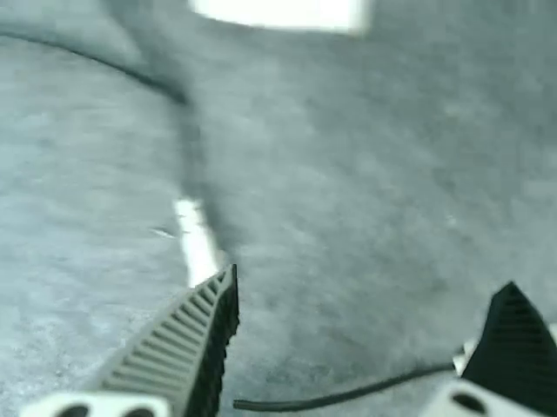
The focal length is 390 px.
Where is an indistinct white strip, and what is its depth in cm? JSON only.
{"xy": [195, 243], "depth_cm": 16.5}
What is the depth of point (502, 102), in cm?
15.4
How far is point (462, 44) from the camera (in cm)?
14.4
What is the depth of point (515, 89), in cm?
15.2
